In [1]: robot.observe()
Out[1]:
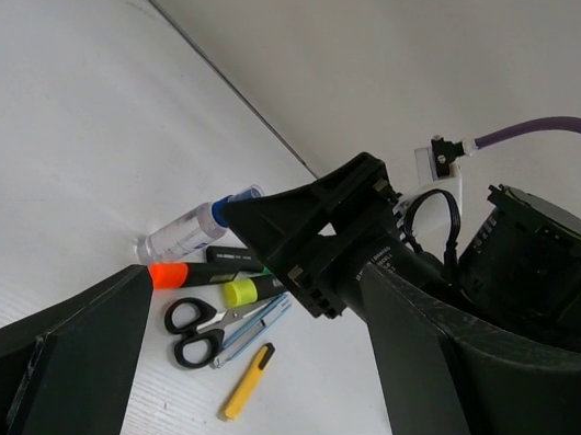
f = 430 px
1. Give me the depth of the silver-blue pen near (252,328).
450mm
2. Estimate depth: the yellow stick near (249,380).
413mm
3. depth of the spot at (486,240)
222mm
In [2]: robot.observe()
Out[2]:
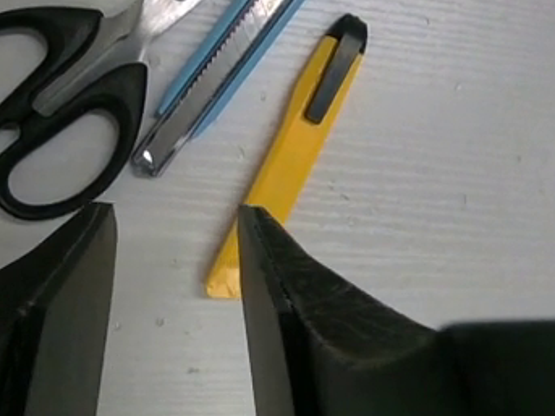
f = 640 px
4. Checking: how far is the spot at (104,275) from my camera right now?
134mm
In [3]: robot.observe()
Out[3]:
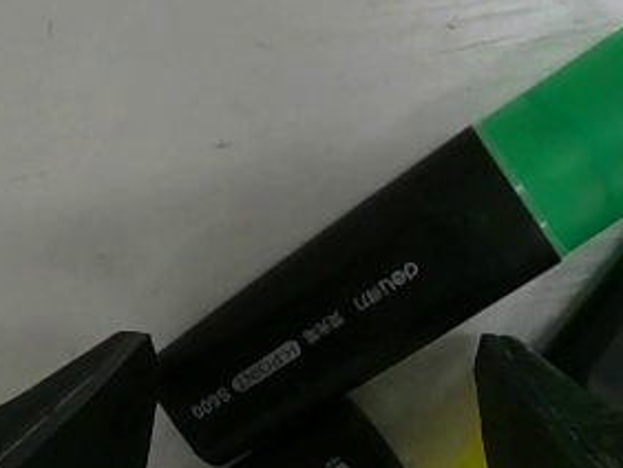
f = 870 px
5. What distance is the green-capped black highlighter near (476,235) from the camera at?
140mm
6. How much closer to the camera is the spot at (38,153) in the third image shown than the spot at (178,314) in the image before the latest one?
47mm
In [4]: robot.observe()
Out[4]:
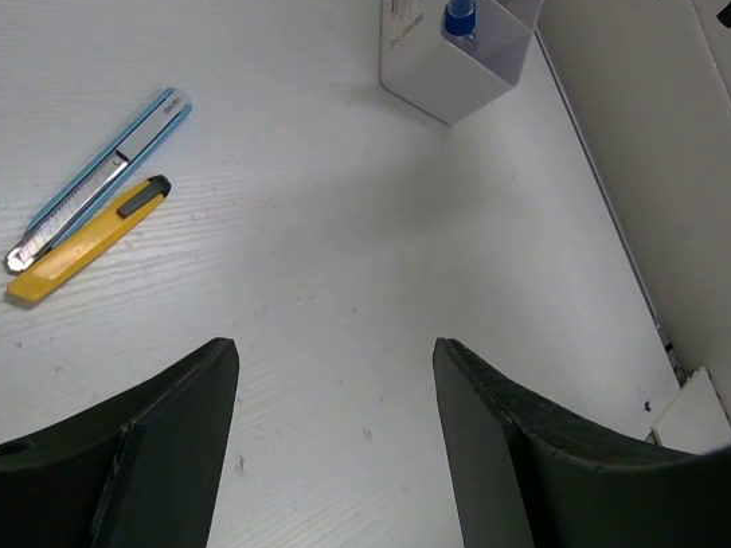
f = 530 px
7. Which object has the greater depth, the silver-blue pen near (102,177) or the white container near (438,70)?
The white container
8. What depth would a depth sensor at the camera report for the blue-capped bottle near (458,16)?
392mm
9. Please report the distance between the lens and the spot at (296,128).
377mm
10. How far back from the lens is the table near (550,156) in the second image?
239mm
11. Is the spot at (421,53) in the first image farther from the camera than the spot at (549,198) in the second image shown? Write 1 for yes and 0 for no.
1
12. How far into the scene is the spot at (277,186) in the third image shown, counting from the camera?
158mm
